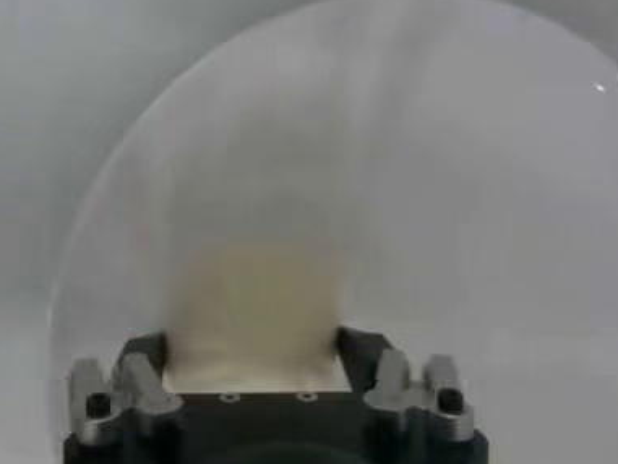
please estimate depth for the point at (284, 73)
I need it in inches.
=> 9.3 in.
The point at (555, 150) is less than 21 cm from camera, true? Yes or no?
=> No.
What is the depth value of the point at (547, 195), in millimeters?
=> 276 mm.
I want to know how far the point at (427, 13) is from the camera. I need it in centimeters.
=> 25.2 cm.
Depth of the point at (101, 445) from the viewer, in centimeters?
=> 14.1 cm.
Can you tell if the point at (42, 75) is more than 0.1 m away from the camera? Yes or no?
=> Yes.
